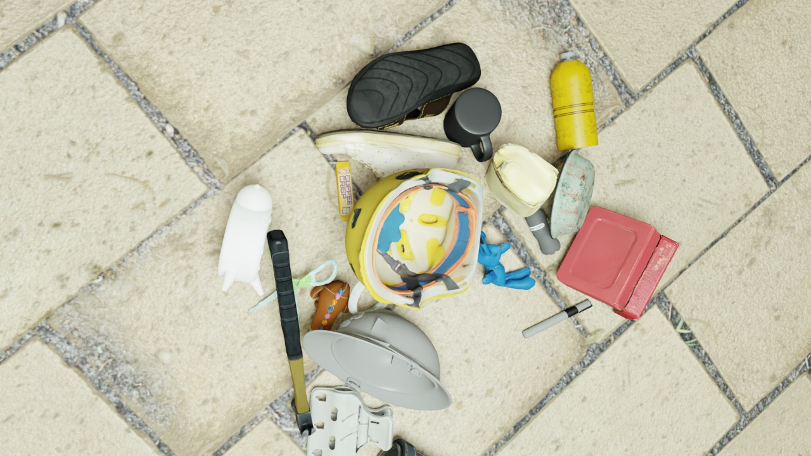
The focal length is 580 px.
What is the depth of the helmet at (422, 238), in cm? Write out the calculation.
Edge pixels: (413, 169), (413, 308)
Actual size across the line of sight ≈ 21.0 cm
Apparent size = 308 − 169 = 139 px
Distance = focal length × actual size ÷ apparent size = 580 × 21.0 ÷ 139 = 87.6 cm
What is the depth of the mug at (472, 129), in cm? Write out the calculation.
Edge pixels: (478, 87), (479, 162)
Actual size across the line of sight ≈ 12.3 cm
Apparent size = √((479 − 478)² + (162 − 87)²) = 75 px
Distance = focal length × actual size ÷ apparent size = 580 × 12.3 ÷ 75 = 95.1 cm
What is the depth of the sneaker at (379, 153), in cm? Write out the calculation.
Edge pixels: (315, 145), (458, 161)
Actual size across the line of sight ≈ 23.5 cm
Apparent size = √((458 − 315)² + (161 − 145)²) = 144 px
Distance = focal length × actual size ÷ apparent size = 580 × 23.5 ÷ 144 = 94.7 cm
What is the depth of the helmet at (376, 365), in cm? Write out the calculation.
Edge pixels: (307, 332), (450, 404)
Actual size across the line of sight ≈ 25.9 cm
Apparent size = √((450 − 307)² + (404 − 332)²) = 160 px
Distance = focal length × actual size ÷ apparent size = 580 × 25.9 ÷ 160 = 93.9 cm
